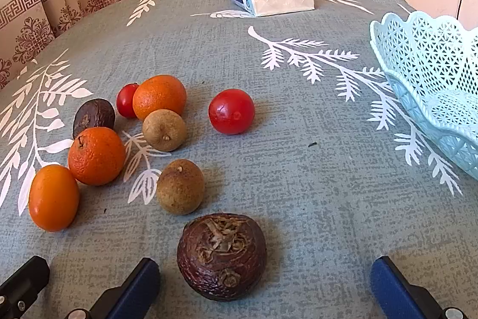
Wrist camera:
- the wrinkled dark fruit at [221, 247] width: 3.6 cm
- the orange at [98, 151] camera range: 12.9 cm
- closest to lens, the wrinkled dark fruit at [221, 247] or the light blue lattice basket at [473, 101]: The wrinkled dark fruit
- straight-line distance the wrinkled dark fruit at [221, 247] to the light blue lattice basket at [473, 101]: 23.7 cm
